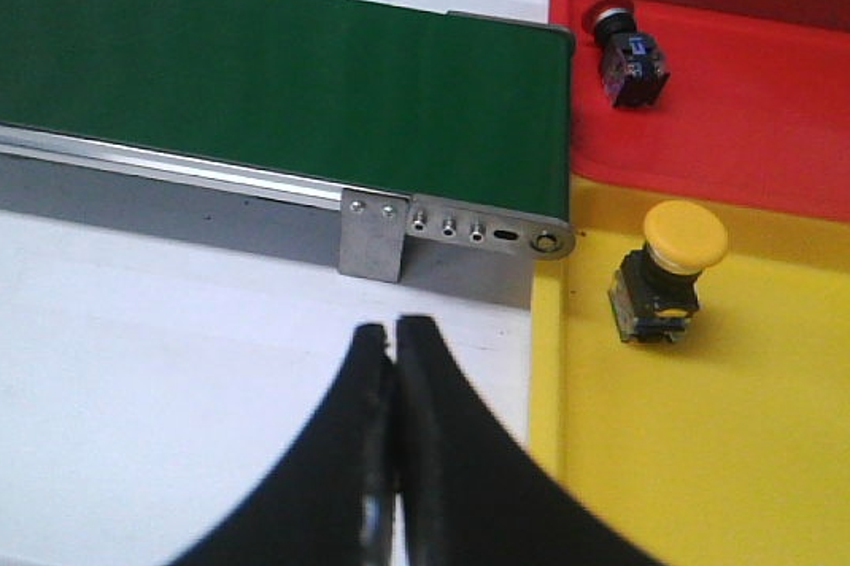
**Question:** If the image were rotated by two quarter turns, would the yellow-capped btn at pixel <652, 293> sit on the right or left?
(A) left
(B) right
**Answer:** A

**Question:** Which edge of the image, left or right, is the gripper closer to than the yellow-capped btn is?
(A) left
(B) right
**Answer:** A

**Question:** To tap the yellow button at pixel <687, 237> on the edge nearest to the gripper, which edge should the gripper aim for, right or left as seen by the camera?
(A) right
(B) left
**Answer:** B

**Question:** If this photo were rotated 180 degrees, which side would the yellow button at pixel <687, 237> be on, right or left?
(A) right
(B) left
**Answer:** B

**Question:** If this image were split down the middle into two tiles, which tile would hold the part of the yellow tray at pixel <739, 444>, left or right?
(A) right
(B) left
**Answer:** A

